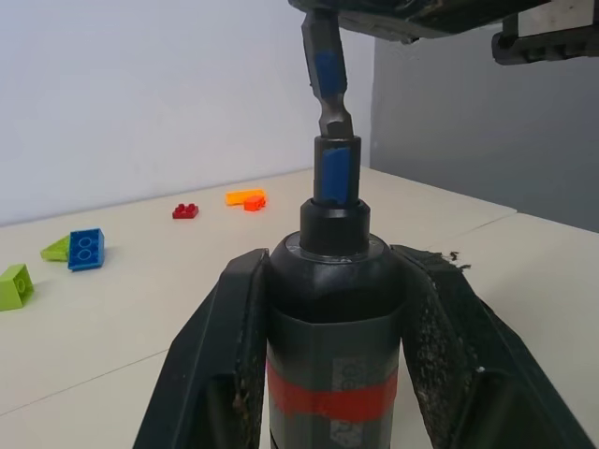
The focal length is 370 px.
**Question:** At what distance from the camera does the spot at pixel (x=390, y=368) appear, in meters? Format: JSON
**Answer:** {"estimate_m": 0.086}

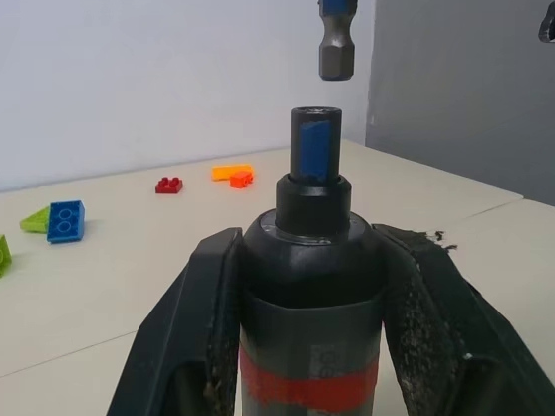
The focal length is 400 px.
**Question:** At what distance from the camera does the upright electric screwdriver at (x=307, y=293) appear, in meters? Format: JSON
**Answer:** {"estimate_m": 0.078}

